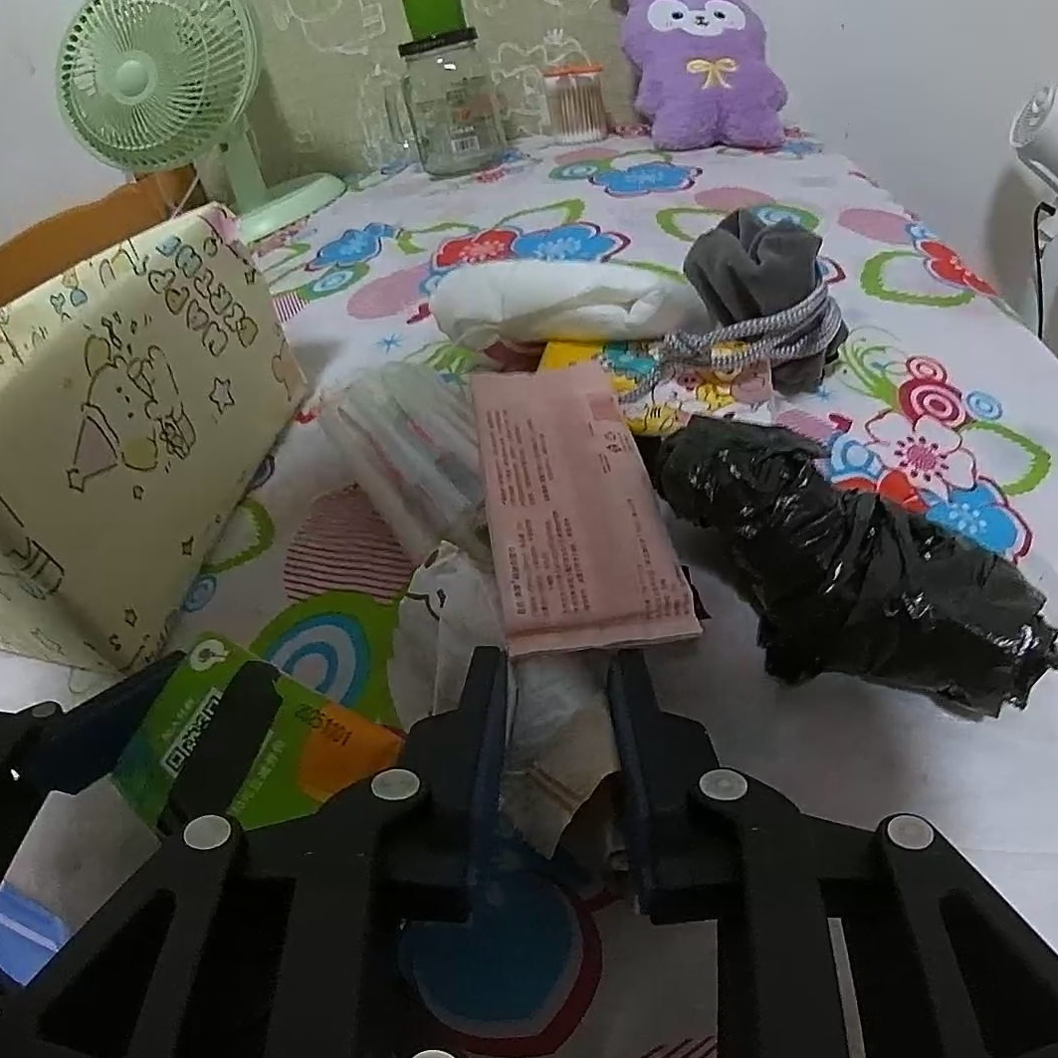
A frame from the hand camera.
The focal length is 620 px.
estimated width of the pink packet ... 3.9 cm.
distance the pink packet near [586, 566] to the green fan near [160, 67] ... 55.2 cm.
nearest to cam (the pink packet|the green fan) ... The pink packet.
